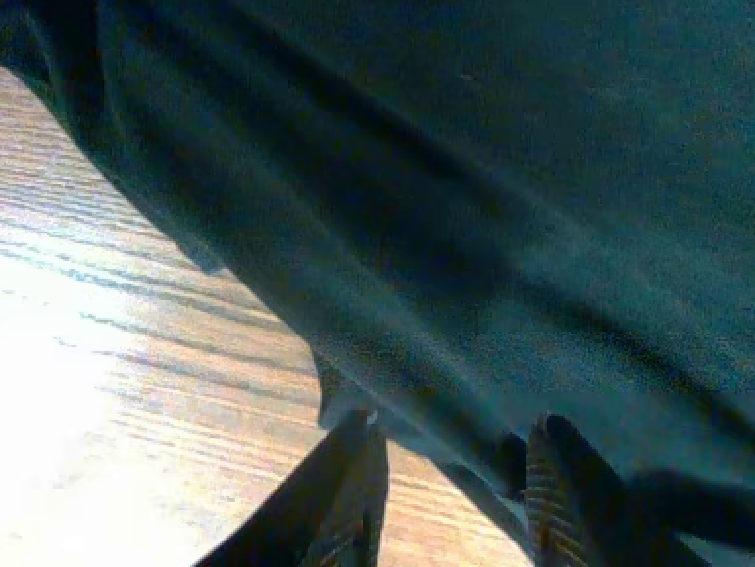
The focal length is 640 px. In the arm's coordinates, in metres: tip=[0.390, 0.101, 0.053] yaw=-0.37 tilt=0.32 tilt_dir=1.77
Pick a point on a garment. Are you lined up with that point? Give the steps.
Garment: pixel (493, 97)
Spot straight below the gripper: (497, 325)
Offset right in the picture ≈ -0.002 m
Offset up in the picture ≈ 0.053 m
Picture right, in the arm's axes = (cos(yaw), sin(yaw)) = (cos(-0.37), sin(-0.37)) = (0.932, -0.362)
Picture up, in the arm's axes = (-sin(yaw), cos(yaw)) = (0.362, 0.932)
Move = offset right · picture right + offset up · picture up = -0.002 · (0.932, -0.362) + 0.053 · (0.362, 0.932) = (0.017, 0.050) m
Target = tip + move = (0.390, 0.101) + (0.017, 0.050) = (0.407, 0.151) m
Distance to move = √(0.017² + 0.050²) = 0.053 m
Lined up (within 0.02 m)? 0.053 ≥ 0.02, so no
